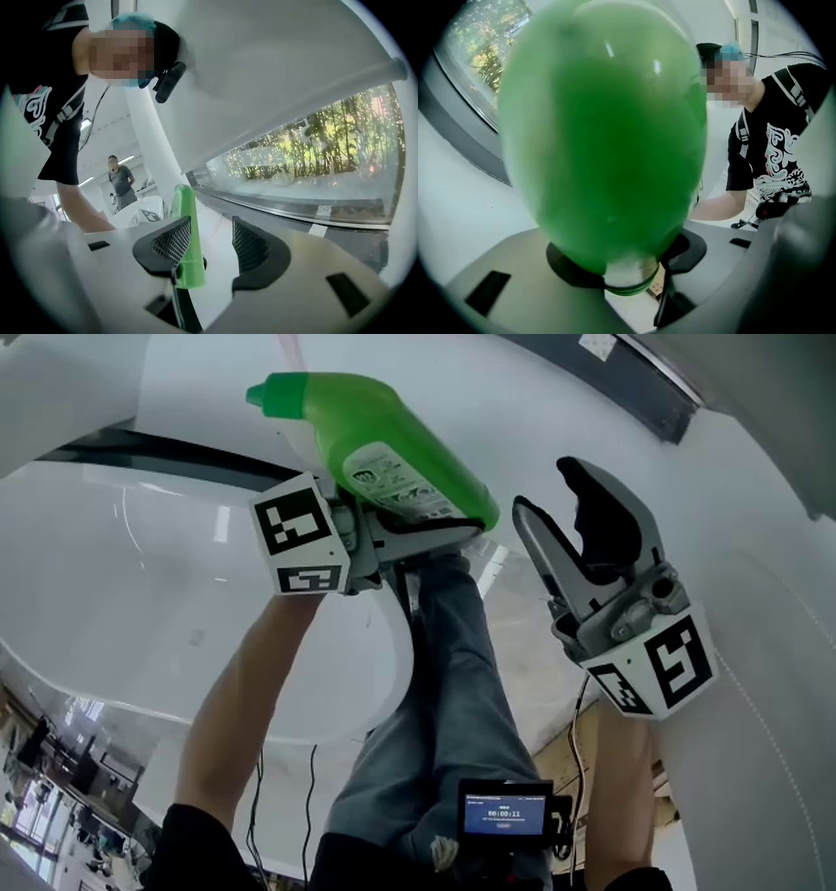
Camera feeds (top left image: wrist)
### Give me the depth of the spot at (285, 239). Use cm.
The depth is 17.4cm.

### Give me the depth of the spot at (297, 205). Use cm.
The depth is 23.6cm.

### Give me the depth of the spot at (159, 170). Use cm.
The depth is 63.6cm.

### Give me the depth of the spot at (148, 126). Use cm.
The depth is 62.2cm.

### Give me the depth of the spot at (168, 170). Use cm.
The depth is 65.4cm.

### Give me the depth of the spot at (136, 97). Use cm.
The depth is 59.3cm.

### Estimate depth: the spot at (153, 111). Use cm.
The camera is 63.7cm from the spot at (153, 111).

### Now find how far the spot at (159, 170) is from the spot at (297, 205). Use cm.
Around 74.4cm, point to point.

